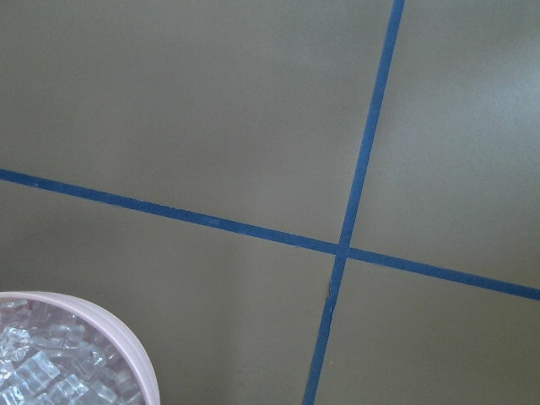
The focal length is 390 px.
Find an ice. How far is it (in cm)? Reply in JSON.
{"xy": [13, 339], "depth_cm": 30.2}
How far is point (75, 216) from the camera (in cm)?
36.0
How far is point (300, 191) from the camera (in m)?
0.36
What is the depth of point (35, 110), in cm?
36.2
